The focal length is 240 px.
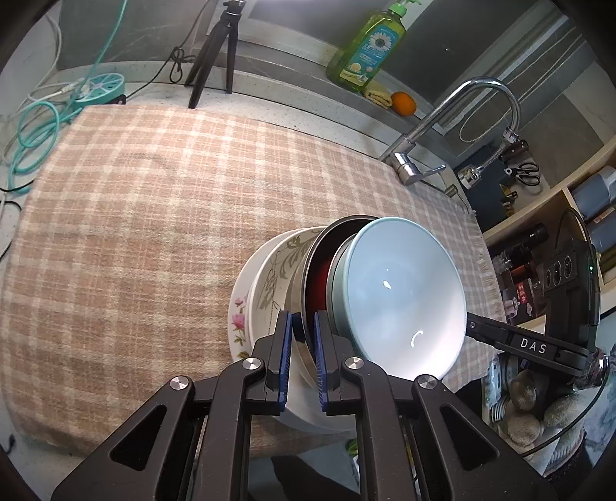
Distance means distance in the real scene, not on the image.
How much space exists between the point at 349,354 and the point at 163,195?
22.9 centimetres

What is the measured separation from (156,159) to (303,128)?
301mm

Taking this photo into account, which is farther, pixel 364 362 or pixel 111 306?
pixel 111 306

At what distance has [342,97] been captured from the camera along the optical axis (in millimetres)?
442

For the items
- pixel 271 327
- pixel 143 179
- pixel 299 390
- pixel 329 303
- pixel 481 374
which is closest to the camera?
pixel 329 303

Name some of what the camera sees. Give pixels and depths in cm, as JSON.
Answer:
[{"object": "pink-and-cream plaid cloth", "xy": [134, 231], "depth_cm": 18.5}]

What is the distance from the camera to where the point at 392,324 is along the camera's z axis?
0.139m

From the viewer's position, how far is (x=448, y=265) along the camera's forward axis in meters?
0.158

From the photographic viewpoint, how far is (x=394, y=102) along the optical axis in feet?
1.568

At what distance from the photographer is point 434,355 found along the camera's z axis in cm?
13.2

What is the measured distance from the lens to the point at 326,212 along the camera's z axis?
0.298 meters

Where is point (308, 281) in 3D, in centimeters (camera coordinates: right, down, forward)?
(0.3, 1.4, 13.0)

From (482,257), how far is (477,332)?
52.1cm

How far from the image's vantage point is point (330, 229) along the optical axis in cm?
14.5

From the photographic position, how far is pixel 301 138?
0.347 m

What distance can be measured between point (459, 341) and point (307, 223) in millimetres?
206

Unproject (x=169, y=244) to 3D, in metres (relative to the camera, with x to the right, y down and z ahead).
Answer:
(-0.127, -0.010, 0.198)

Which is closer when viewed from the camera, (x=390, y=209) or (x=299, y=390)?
(x=299, y=390)
